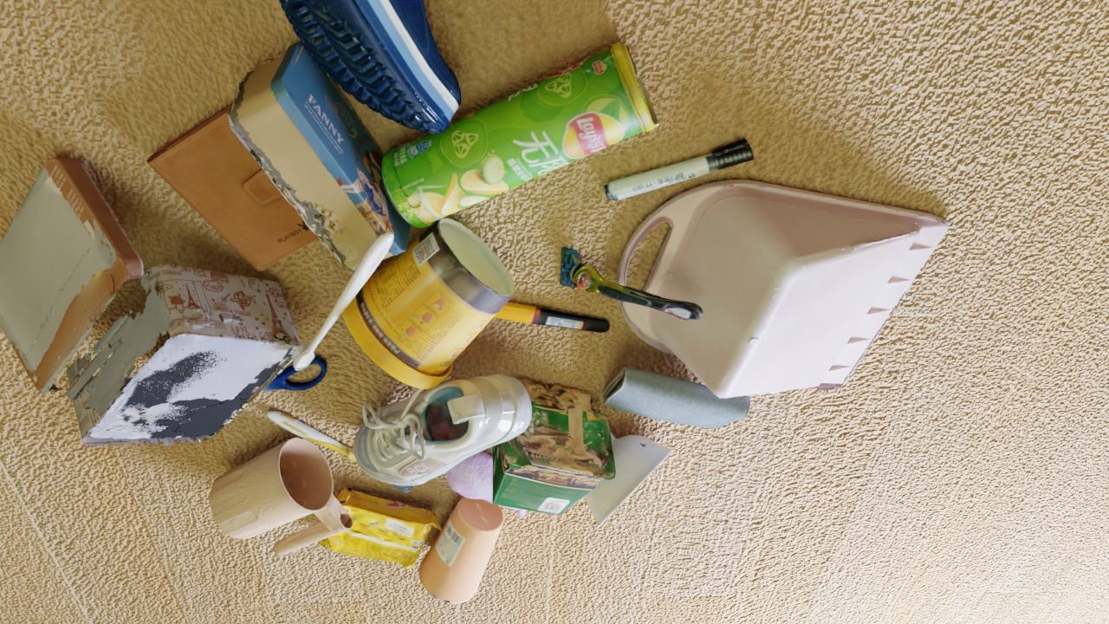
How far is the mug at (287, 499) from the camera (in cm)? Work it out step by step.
Edges: (213, 519), (330, 469)
Actual size ~ 14.1 cm
Size in pixels = sqrt((330 - 213)**2 + (519 - 469)**2) = 127 px
Focal length ~ 800 px
Distance = focal length * actual size / size in pixels = 800 * 14.1 / 127 = 88.8 cm
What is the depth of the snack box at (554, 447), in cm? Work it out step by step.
Edges: (556, 384), (556, 515)
Actual size ~ 13.8 cm
Size in pixels = 515 - 384 = 131 px
Distance = focal length * actual size / size in pixels = 800 * 13.8 / 131 = 84.3 cm
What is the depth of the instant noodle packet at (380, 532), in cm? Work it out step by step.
Edges: (337, 498), (440, 526)
Actual size ~ 12.7 cm
Size in pixels = sqrt((440 - 337)**2 + (526 - 498)**2) = 107 px
Distance = focal length * actual size / size in pixels = 800 * 12.7 / 107 = 95.0 cm
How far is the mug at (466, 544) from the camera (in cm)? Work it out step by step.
Edges: (480, 499), (439, 599)
Actual size ~ 13.0 cm
Size in pixels = sqrt((480 - 439)**2 + (599 - 499)**2) = 108 px
Distance = focal length * actual size / size in pixels = 800 * 13.0 / 108 = 96.3 cm
